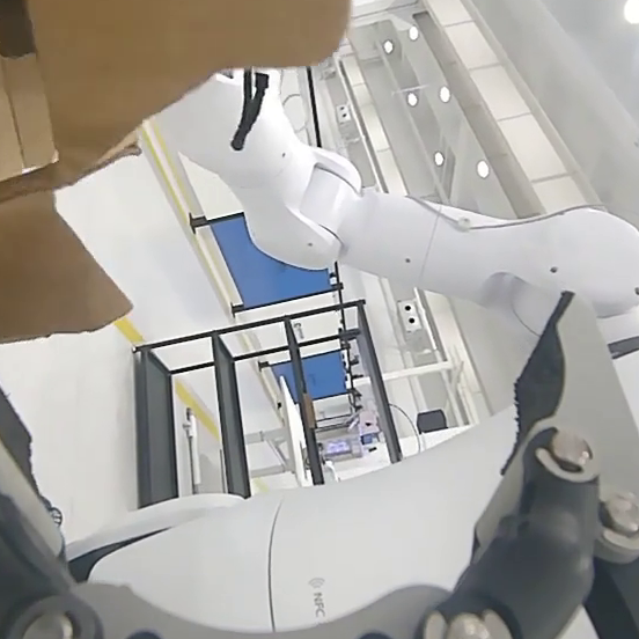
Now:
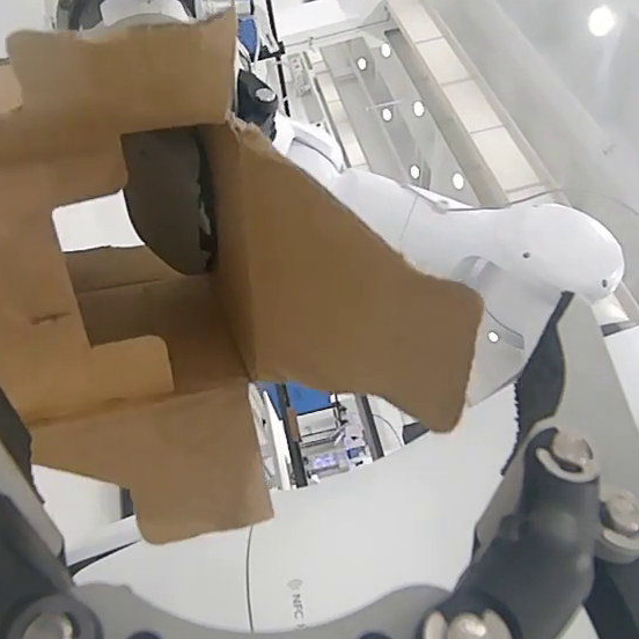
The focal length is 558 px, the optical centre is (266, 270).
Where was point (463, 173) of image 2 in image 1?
[488, 160]
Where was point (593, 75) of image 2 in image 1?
[627, 64]
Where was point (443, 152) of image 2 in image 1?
[469, 139]
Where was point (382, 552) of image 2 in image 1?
[404, 556]
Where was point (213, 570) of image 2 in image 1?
[236, 565]
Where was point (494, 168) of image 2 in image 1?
[520, 157]
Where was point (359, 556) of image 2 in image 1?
[380, 558]
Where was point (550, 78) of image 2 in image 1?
[582, 66]
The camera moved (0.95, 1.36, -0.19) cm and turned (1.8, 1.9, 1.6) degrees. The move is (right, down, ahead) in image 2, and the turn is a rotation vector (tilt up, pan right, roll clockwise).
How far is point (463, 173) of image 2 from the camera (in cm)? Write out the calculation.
Same point in image 1: (488, 160)
Lens distortion: small
Without the rotation = (488, 160) rotated by (-1.8, -1.9, -1.6) degrees = (463, 174)
Shift in y = 174 − 173 = 1 px, too small to triangulate
Depth by eye ≈ 589.5 cm
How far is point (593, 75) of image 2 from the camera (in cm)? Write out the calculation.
Same point in image 1: (627, 64)
Lens distortion: too large to triangulate
Depth by eye ≈ 479.0 cm
